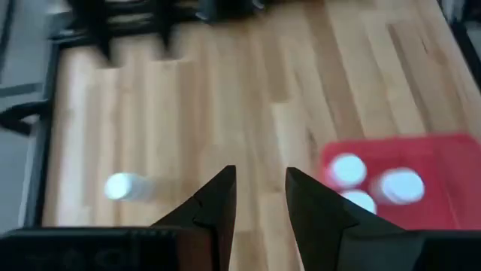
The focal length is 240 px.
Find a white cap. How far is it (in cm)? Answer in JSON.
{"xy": [363, 198], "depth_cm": 28.1}
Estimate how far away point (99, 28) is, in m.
0.177
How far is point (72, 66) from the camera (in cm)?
48.5
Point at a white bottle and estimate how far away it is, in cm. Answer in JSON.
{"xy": [398, 187], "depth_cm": 28.1}
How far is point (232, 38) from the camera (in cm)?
45.4
